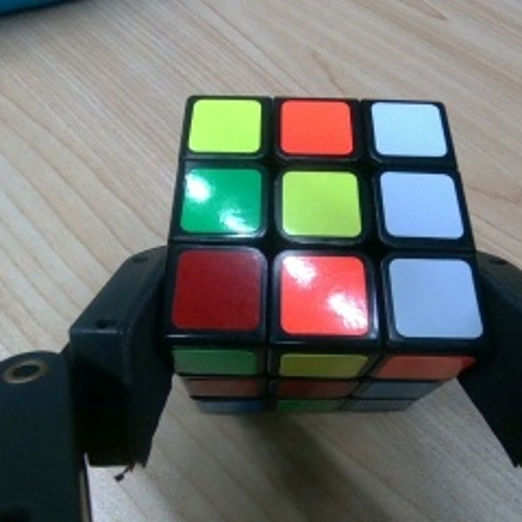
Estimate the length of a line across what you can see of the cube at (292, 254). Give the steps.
True size ≈ 4.7 cm
Opposite edges: (170, 254), (473, 254)
Size in pixels = 473 − 170 = 303 px
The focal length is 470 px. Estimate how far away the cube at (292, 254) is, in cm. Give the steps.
Distance from the camera = focal length × true size ÷ size in pixels = 470 × 4.7 ÷ 303 = 7.3 cm
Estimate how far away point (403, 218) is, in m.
0.08
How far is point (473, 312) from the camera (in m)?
0.07
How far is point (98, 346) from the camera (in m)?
0.06
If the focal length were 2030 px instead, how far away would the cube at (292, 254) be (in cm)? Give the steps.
Distance from the camera = focal length × true size ÷ size in pixels = 2030 × 4.7 ÷ 303 = 31.5 cm
